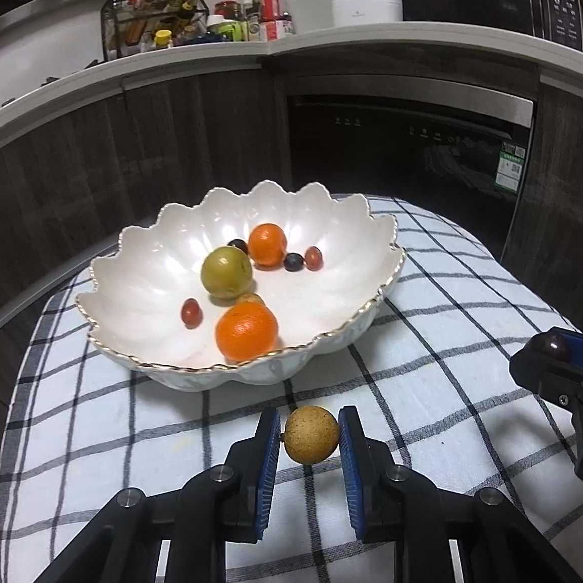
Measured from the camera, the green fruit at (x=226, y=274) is 25.9 centimeters away.
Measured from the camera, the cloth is 19.2 centimeters away.
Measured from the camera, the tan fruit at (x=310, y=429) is 11.0 centimeters away.
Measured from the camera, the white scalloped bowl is 28.3 centimeters away.
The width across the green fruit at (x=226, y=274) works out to 4.7 centimeters.
